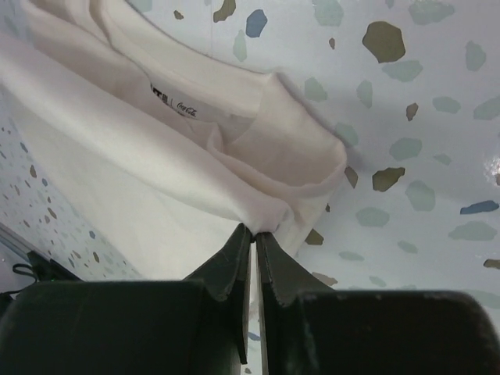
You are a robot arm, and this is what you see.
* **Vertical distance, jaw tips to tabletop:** 0.065 metres
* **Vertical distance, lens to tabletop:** 0.168 metres
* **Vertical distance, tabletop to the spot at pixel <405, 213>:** 0.000 metres
